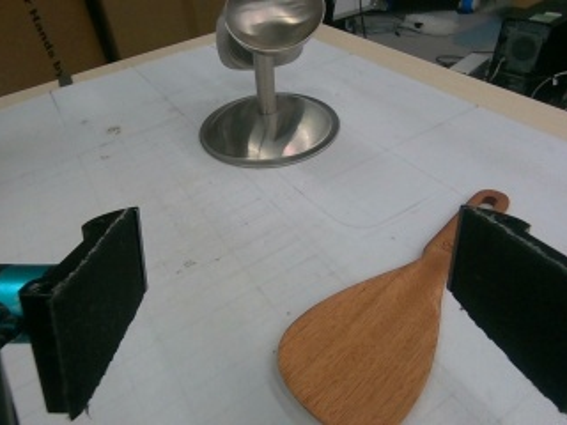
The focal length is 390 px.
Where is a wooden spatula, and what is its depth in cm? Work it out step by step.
Pixel: (360, 342)
Edge pixels: (360, 283), (424, 383)
Apparent size = sqrt((424 - 360)^2 + (383 - 283)^2) = 119 px
Real size ≈ 6.6 cm
Depth = focal length * real size / apparent size = 390 * 6.6 / 119 = 21.6 cm
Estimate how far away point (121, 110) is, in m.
0.477
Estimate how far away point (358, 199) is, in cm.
31.5
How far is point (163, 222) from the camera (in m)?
0.319
